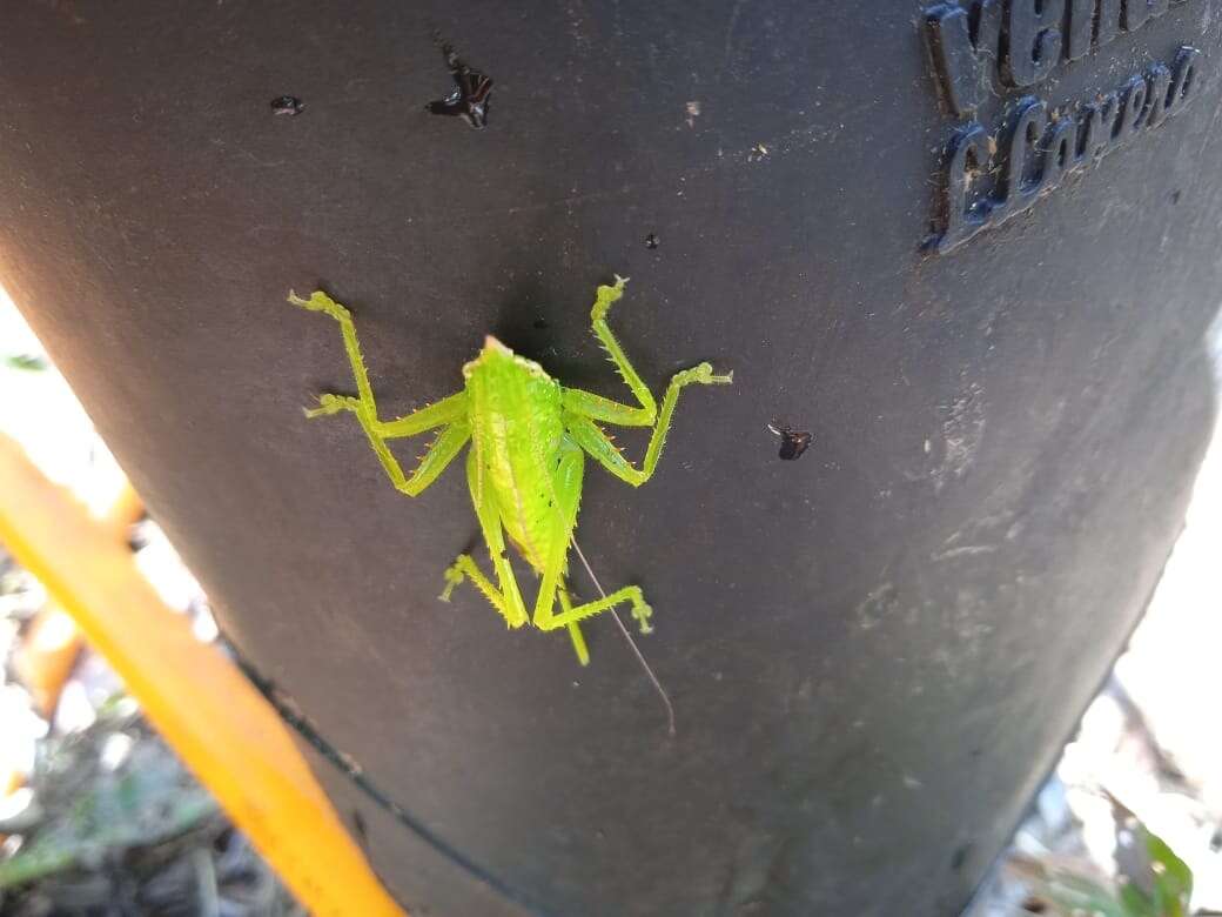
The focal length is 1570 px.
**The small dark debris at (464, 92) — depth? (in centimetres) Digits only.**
18.6

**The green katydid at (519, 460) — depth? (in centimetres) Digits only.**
24.2

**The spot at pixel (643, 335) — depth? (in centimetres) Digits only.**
20.9

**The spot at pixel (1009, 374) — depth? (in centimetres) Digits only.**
23.1

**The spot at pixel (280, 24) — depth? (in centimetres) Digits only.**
18.2

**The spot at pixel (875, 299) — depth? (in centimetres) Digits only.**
21.1

